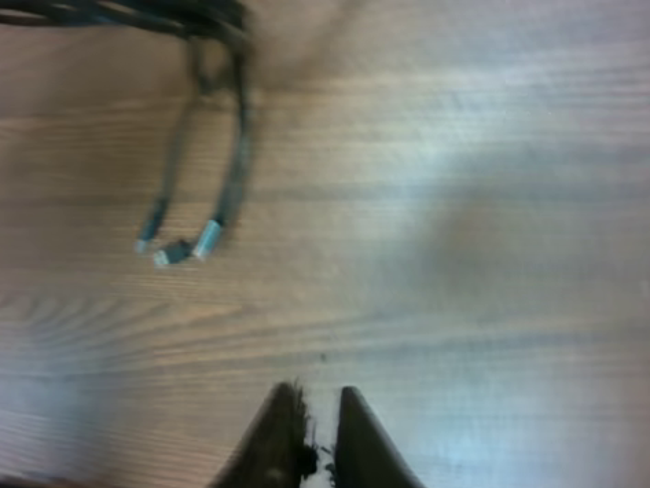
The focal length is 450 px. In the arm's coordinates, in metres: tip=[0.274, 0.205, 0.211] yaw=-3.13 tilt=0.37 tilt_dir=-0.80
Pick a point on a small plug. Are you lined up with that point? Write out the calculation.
Small plug: pixel (175, 252)
Going straight down, the gripper lands at: (410, 244)
Error right in the picture ≈ -0.187 m
Error up in the picture ≈ -0.016 m
Picture right, in the arm's axes = (cos(yaw), sin(yaw)) = (cos(-3.13), sin(-3.13)) = (-1.000, -0.012)
Picture up, in the arm's axes = (-sin(yaw), cos(yaw)) = (0.012, -1.000)
Move = error right × picture right + error up × picture up = -0.187 × (-1.000, -0.012) + (-0.016) × (0.012, -1.000) = (0.187, 0.018) m
Goal = tip + move = (0.274, 0.205) + (0.187, 0.018) = (0.461, 0.223) m
Distance to move = √(0.187² + 0.018²) = 0.188 m
Lined up (within 0.02 m)? 0.188 ≥ 0.02, so no
